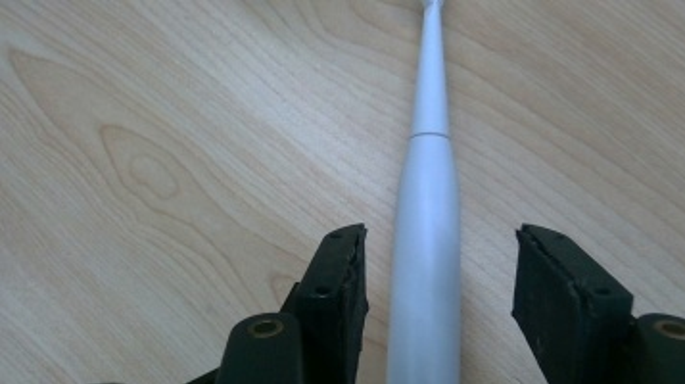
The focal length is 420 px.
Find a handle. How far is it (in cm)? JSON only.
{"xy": [428, 192], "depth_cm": 14.7}
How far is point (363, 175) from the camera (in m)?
0.170
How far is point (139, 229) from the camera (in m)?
0.168
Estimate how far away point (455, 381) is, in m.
0.142
